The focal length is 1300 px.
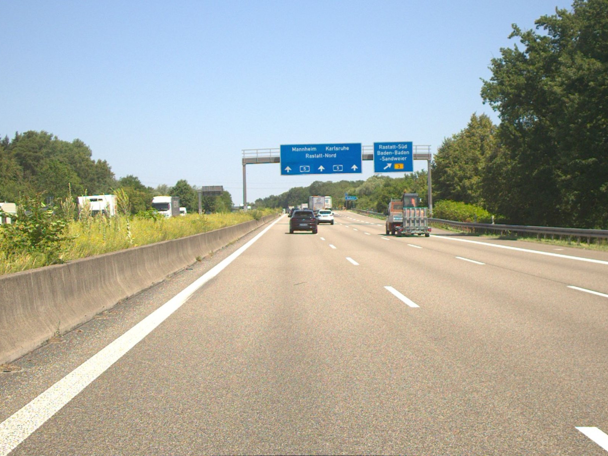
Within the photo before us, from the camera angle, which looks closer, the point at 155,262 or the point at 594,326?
the point at 594,326

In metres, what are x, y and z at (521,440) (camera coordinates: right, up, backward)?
(1.48, -1.43, -8.85)

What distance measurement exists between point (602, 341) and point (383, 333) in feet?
9.12

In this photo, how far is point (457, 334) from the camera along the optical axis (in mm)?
16435

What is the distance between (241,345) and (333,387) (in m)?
3.72

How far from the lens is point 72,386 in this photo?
11.4 meters

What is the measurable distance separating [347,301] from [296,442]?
1383 centimetres

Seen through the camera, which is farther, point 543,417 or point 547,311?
point 547,311

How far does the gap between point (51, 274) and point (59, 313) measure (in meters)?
0.48

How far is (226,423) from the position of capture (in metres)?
9.59

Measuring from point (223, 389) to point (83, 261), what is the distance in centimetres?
797

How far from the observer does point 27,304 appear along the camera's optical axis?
14298 mm

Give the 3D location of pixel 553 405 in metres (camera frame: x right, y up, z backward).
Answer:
(2.00, -1.41, -10.44)

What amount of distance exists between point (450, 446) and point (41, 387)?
168 inches

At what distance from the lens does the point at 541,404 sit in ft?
34.0

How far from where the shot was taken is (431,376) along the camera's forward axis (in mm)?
12316

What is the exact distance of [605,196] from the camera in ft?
242

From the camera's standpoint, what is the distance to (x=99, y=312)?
1835 cm

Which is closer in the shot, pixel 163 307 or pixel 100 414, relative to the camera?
pixel 100 414

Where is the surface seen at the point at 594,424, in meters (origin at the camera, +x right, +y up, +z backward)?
(2.10, -1.41, -9.41)

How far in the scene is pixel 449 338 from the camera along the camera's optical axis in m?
15.9

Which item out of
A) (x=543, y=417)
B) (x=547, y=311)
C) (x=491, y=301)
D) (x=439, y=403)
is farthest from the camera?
(x=491, y=301)

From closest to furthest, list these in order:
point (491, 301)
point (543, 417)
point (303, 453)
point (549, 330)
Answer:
1. point (303, 453)
2. point (543, 417)
3. point (549, 330)
4. point (491, 301)
